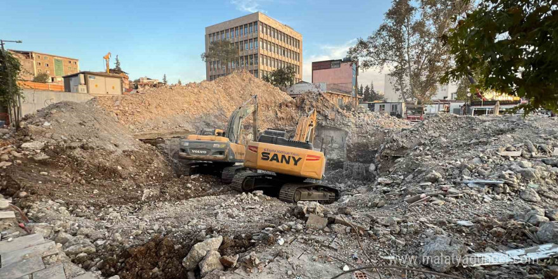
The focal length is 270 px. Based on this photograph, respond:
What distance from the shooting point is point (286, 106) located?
2114cm

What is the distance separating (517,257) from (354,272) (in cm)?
171

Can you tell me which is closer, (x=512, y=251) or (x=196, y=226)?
(x=512, y=251)

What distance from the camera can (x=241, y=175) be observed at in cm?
744

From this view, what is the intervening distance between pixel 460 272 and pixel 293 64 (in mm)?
62288

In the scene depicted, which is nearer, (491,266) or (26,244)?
(491,266)

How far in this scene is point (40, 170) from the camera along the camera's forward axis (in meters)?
6.89

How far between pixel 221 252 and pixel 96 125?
10074 mm

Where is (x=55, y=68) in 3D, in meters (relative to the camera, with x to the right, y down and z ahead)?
(-58.73, -18.74, 70.12)

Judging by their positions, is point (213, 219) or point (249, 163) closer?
point (213, 219)

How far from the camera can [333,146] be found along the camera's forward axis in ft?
55.7

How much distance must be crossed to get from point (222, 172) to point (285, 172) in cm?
314

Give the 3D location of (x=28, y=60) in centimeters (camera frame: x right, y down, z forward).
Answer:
(-4214, -1326, 4484)

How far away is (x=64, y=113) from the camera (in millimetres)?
10031

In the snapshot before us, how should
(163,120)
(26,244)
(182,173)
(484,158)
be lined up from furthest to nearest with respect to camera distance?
1. (163,120)
2. (182,173)
3. (484,158)
4. (26,244)

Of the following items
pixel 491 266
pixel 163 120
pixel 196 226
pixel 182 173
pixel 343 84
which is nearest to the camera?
pixel 491 266

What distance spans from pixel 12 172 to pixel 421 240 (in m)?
8.37

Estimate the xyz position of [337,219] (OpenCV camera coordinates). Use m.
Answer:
(0.82, 1.12, 3.77)

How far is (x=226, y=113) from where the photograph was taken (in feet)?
62.8

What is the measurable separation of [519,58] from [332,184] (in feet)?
28.8

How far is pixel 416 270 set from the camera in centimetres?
241

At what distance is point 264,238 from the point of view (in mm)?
3539

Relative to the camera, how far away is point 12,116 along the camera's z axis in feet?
37.2
